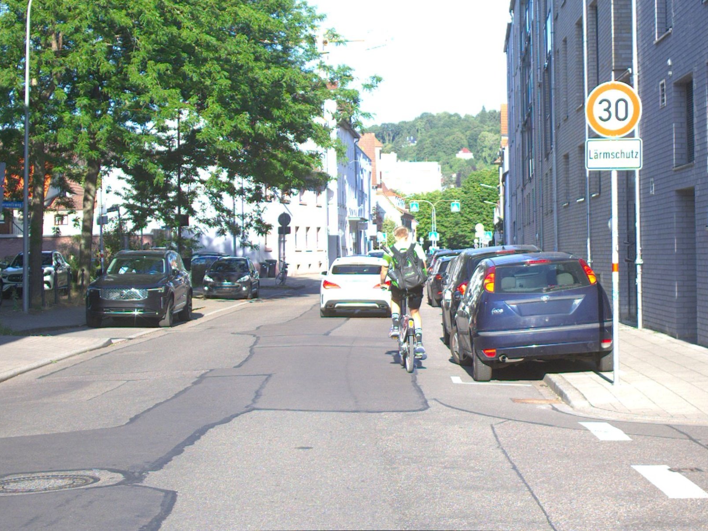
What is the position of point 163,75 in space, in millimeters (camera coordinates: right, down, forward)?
(-4994, -4977, 39873)

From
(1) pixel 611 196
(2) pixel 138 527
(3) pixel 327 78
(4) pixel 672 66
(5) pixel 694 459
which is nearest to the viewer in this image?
(2) pixel 138 527

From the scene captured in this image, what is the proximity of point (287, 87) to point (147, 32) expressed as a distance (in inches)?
174

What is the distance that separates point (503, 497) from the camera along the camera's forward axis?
894cm

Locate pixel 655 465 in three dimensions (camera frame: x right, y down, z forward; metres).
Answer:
(2.09, 1.38, 10.50)

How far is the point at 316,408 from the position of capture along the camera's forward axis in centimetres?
1425

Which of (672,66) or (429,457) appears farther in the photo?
(672,66)

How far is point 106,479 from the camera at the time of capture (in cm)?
938

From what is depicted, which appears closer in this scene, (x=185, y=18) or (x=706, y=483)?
(x=706, y=483)

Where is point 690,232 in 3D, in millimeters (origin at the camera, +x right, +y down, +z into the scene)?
(5125, -504, 23073)

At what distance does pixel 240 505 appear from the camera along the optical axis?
860 centimetres

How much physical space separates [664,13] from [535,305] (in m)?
9.23

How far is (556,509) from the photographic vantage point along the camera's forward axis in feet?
27.7

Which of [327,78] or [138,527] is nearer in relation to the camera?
[138,527]

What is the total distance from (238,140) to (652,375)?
31460 mm

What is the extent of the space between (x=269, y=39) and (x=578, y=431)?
35.5 meters

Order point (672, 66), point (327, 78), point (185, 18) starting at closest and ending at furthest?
1. point (672, 66)
2. point (185, 18)
3. point (327, 78)

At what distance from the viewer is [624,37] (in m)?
29.7

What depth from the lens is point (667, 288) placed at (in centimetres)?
2483

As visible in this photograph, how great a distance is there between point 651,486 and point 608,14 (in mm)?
25061

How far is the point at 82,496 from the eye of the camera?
8759mm

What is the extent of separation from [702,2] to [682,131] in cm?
238

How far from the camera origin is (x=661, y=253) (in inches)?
1000
